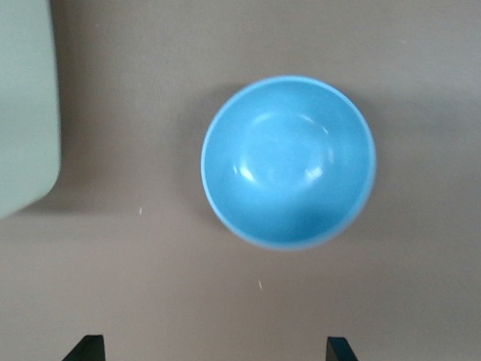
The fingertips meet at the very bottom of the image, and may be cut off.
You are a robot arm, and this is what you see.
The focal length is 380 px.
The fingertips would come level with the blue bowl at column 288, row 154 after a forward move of 16.9 centimeters.
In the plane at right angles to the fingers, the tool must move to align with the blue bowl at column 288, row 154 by 5.3 centimeters right and 10.1 centimeters up.
